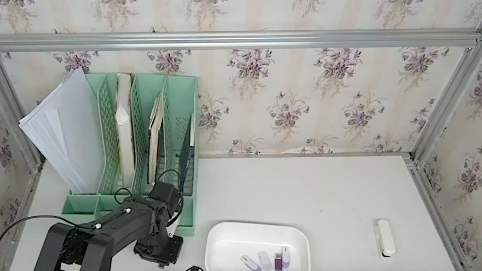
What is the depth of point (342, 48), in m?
1.026
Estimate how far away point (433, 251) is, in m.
1.038
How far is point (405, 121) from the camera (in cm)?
119.6
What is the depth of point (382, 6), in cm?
94.2
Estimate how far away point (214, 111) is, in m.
1.167
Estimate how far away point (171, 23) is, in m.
0.965
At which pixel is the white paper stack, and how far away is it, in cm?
(67, 126), 96.6 cm
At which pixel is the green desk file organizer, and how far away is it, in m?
(145, 131), 1.001 m
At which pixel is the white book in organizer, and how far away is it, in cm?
(124, 104), 96.6 cm
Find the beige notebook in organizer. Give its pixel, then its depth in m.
(156, 117), 1.020 m
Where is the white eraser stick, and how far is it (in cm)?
(386, 242), 100.5 cm
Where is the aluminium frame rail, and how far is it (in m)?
(465, 38), 0.968 m
